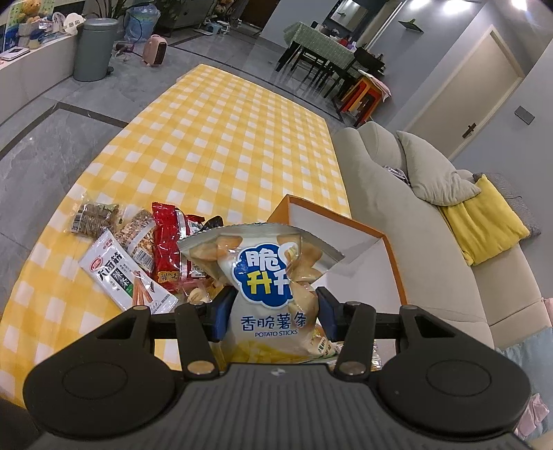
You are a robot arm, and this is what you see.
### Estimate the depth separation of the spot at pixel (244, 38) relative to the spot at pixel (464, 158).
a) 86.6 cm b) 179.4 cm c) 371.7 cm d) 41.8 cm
b

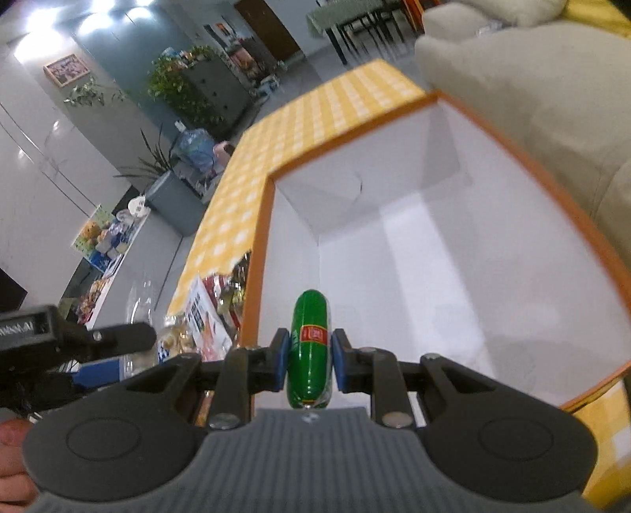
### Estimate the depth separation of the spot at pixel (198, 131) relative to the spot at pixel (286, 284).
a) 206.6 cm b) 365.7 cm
a

